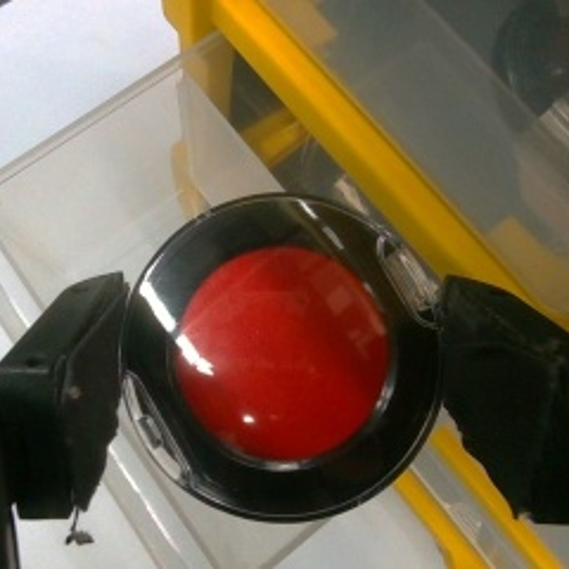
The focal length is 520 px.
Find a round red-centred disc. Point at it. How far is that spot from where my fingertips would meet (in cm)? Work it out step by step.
Where the fingertips would meet: at (269, 313), depth ≈ 11.2 cm
Round red-centred disc: at (280, 368), depth ≈ 8.1 cm
Ahead = object depth − fingertip depth = 8.1 − 11.2 = -3.1 cm
Right of the fingertips ≈ -0.1 cm
Down from the fingertips ≈ 0.7 cm
Distance = √(ahead² + right² + down²) = √((-3.1)² + (-0.1)² + 0.7²) = 3.2 cm
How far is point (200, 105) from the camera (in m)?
0.154
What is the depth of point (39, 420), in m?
0.067
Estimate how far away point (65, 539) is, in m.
0.289
